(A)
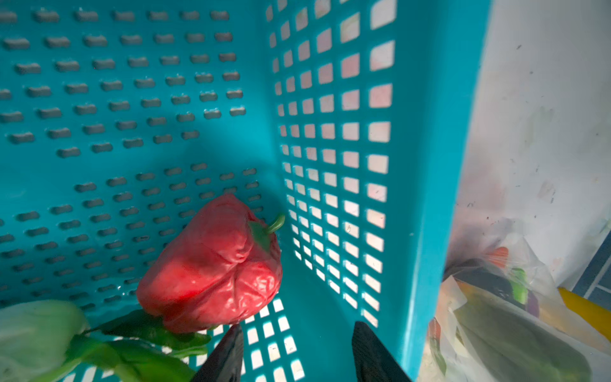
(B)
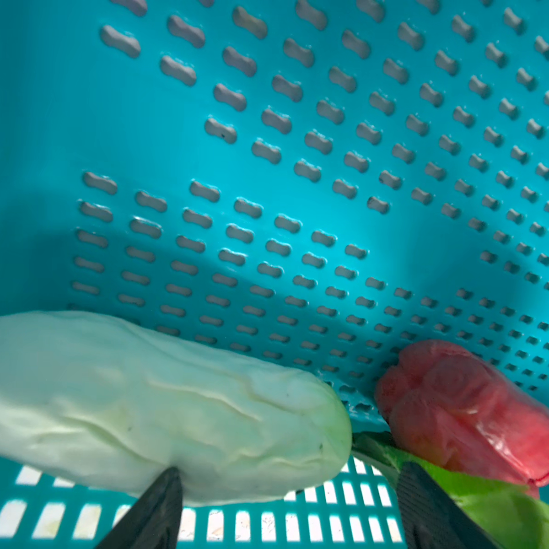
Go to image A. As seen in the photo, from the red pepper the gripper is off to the right.
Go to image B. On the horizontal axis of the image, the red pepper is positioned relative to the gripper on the right.
